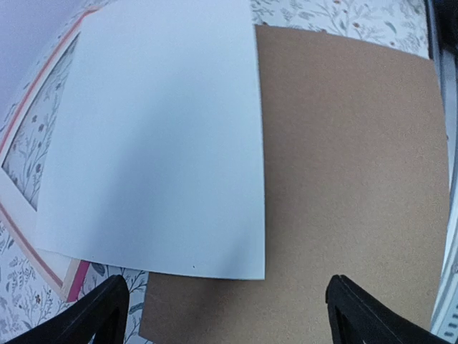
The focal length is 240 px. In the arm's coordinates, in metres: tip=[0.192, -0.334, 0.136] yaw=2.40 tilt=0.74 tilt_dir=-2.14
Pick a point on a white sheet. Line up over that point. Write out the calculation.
White sheet: pixel (153, 180)
Where the gripper would land: (249, 263)
Gap right in the picture ~ -0.090 m
Gap up in the picture ~ 0.076 m
Picture right, in the arm's axes = (cos(yaw), sin(yaw)) = (cos(2.40), sin(2.40)) = (-0.737, 0.675)
Picture up, in the arm's axes = (-sin(yaw), cos(yaw)) = (-0.675, -0.737)
Move = gap right * picture right + gap up * picture up = -0.090 * (-0.737, 0.675) + 0.076 * (-0.675, -0.737) = (0.015, -0.117) m
Goal = tip + move = (0.192, -0.334) + (0.015, -0.117) = (0.207, -0.451) m
Distance to move = sqrt(0.015**2 + (-0.117)**2) = 0.118 m
Lined up before moving (within 0.02 m)? 0.118 >= 0.02, so no
